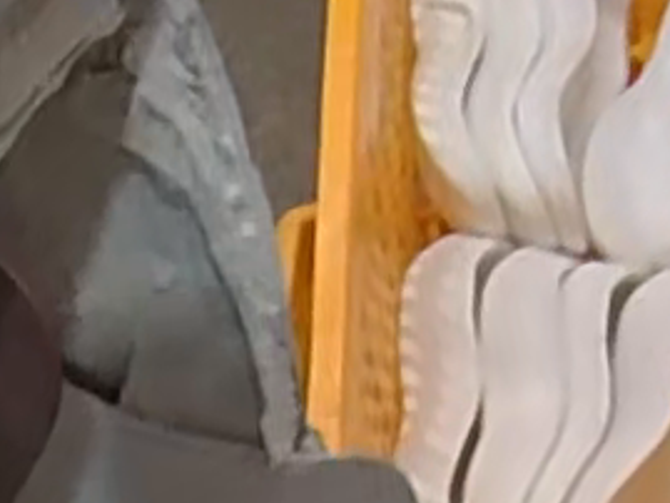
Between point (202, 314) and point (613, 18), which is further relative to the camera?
point (613, 18)

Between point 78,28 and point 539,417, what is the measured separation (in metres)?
0.687

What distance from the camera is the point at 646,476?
0.982 metres

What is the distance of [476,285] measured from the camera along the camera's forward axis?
1062mm

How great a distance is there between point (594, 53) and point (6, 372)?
83.9cm

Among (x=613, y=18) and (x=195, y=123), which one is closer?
(x=195, y=123)

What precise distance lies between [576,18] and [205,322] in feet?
2.289

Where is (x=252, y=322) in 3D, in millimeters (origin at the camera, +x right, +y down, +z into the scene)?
(-30, 26, 547)

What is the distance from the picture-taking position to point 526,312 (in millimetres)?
1054

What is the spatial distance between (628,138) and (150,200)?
65.7cm

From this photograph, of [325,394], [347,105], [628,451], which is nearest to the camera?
[325,394]

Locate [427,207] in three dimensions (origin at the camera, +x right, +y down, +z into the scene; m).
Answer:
(0.072, -0.034, 1.176)

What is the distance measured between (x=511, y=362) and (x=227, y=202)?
539mm

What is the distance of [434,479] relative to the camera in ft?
3.198

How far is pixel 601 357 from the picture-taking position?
1.036 metres

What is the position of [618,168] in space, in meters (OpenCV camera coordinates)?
(0.212, -0.062, 1.115)

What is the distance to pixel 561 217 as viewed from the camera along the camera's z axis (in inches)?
43.03

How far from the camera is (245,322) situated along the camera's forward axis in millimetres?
549

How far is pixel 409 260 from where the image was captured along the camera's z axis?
1.090m

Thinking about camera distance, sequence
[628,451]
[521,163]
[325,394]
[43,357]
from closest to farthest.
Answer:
1. [43,357]
2. [325,394]
3. [628,451]
4. [521,163]

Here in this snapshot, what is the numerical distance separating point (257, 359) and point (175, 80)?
119 mm

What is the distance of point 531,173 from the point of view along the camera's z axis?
1.104m

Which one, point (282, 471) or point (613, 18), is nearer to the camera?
point (282, 471)
